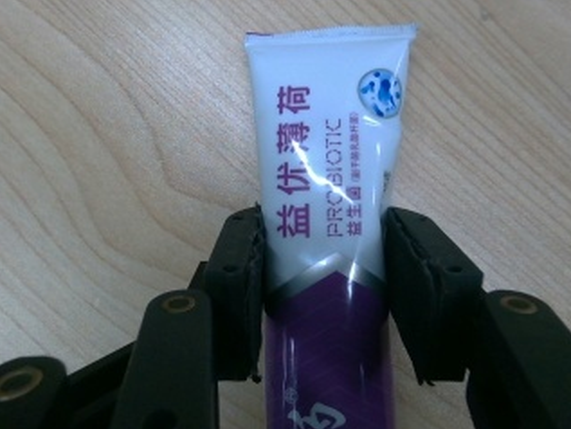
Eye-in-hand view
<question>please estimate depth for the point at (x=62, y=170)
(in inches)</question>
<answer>4.5</answer>
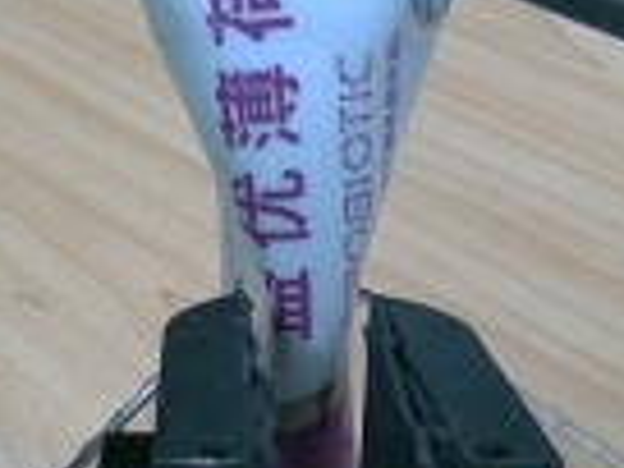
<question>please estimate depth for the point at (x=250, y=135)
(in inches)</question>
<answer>3.2</answer>
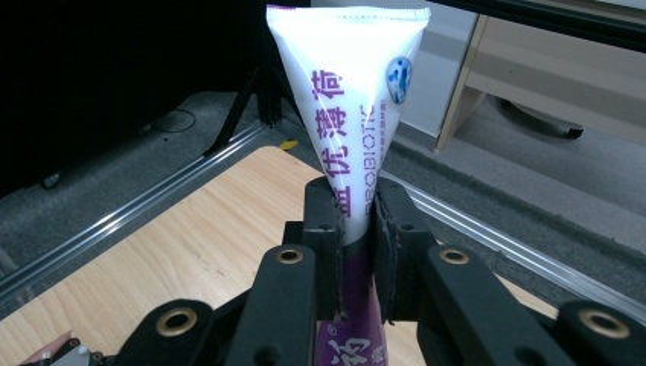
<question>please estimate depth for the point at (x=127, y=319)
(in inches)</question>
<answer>13.8</answer>
